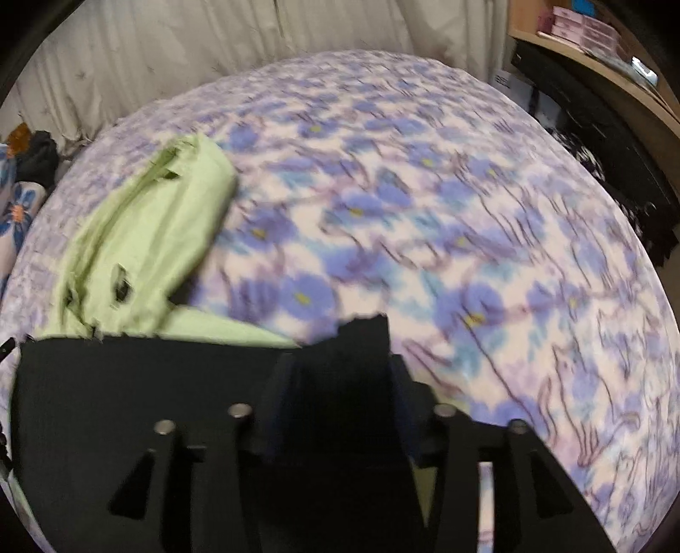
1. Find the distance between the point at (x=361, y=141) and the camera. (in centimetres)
About 28.4 cm
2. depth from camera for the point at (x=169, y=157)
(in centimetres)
About 27.2 cm
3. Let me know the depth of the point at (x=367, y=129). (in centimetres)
About 30.0 cm
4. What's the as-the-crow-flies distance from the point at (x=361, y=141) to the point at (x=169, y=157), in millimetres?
About 268 mm
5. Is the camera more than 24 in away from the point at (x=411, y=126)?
No
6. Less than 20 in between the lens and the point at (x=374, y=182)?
Yes
